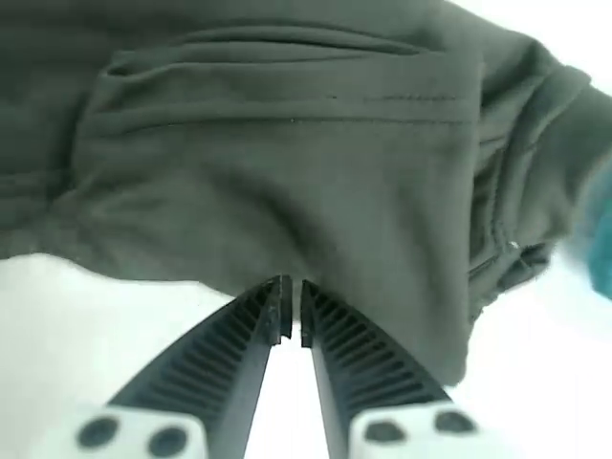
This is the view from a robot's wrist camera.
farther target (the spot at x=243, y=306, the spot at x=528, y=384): the spot at x=528, y=384
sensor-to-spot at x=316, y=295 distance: 4.9 in
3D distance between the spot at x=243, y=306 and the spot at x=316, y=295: 0.8 in
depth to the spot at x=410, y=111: 4.8 in
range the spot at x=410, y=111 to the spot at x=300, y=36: 1.5 in
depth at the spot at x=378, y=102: 4.8 in
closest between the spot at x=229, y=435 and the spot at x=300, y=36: the spot at x=229, y=435
